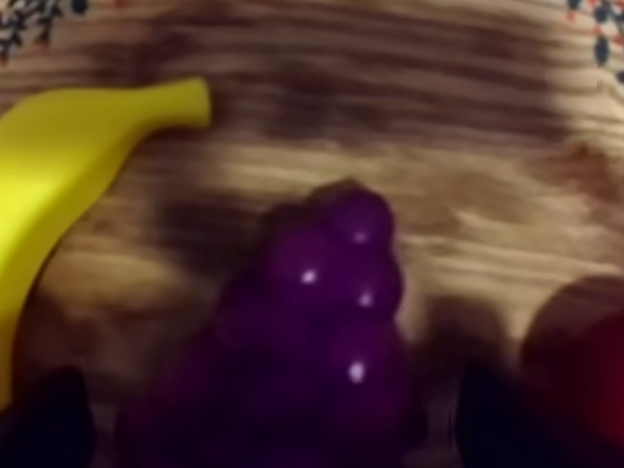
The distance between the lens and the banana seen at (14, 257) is 12 cm.
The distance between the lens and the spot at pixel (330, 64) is 14 cm.
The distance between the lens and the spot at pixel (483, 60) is 14 cm.
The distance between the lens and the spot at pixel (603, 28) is 14 cm.
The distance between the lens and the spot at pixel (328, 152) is 15 cm.
